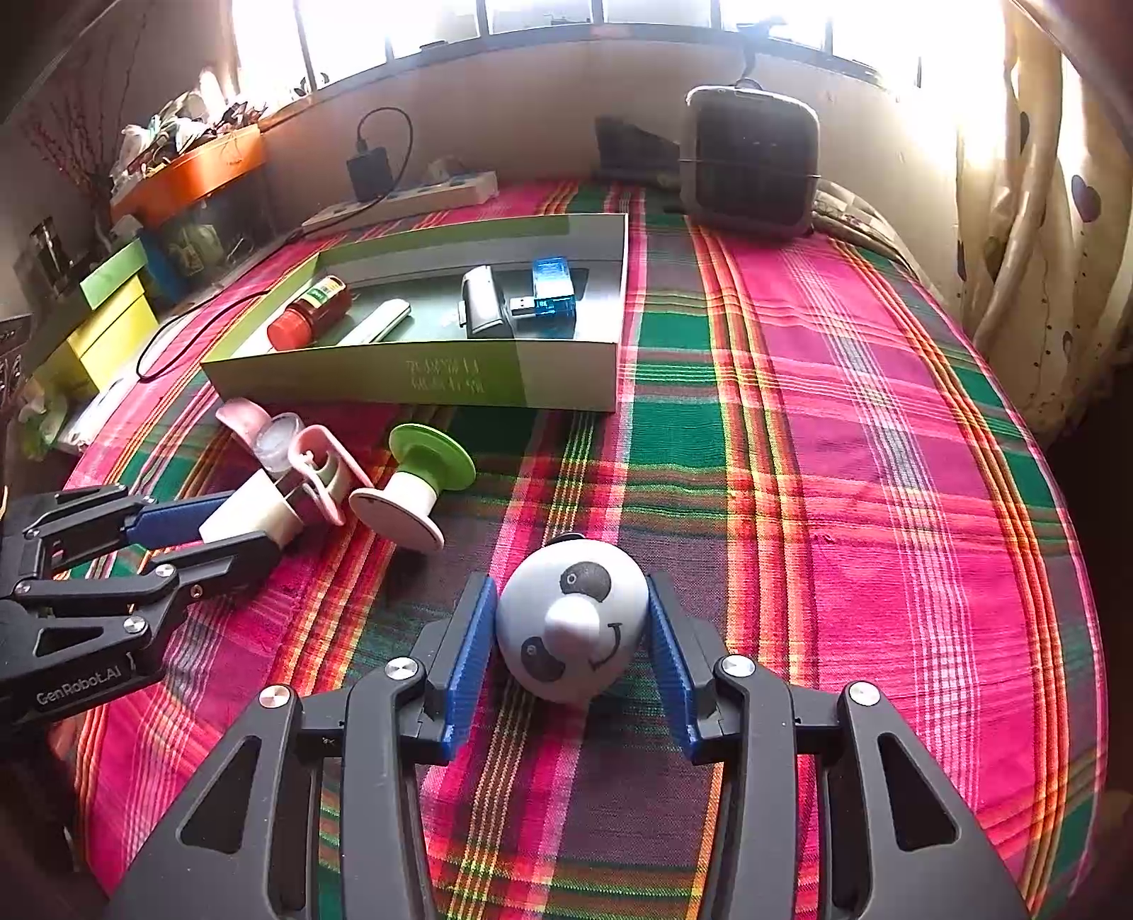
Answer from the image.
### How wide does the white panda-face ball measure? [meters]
0.037 m

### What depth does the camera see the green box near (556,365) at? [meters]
0.161 m

